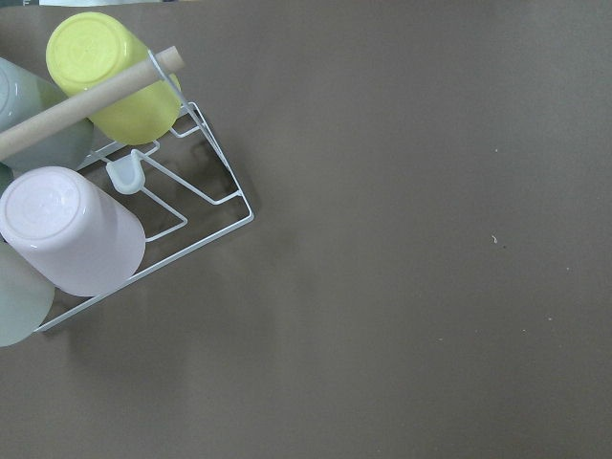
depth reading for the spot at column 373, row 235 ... 415 mm
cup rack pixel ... column 206, row 183
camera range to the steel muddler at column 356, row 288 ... no steel muddler in view
